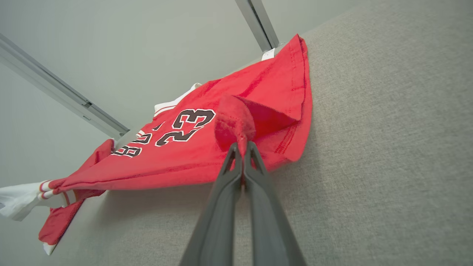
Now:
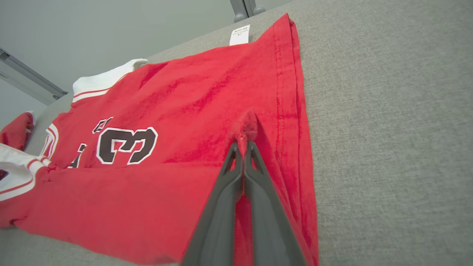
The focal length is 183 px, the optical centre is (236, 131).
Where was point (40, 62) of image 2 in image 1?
[113, 108]
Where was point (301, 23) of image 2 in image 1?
[311, 44]
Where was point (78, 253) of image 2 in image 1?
[162, 212]
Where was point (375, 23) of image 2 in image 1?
[365, 33]
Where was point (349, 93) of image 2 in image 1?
[346, 78]
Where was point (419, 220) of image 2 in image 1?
[399, 141]
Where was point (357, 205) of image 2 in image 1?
[354, 141]
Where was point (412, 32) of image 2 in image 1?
[392, 32]
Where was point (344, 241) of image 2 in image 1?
[347, 162]
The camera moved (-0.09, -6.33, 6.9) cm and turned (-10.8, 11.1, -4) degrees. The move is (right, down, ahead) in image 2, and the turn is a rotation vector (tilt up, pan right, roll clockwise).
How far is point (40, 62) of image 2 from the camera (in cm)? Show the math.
Same point in image 1: (113, 108)
Lens distortion: too large to triangulate
Estimated depth ≈ 76.7 cm
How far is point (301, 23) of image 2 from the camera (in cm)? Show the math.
Same point in image 1: (311, 44)
Lens distortion: small
Without the rotation = (311, 44) rotated by (10.8, -11.1, 4) degrees = (285, 9)
Shift in x = 285 - 301 = -16 px
Pixels from centre = 285 - 236 = 49 px
Depth = (focal length × move right - pixels from centre × move ahead) / shift = (183 × (-0.09) - 49 × 6.9) / (-16) = (-16.47 - 338.1) / (-16) = -354.57 / (-16) = 22.2 cm
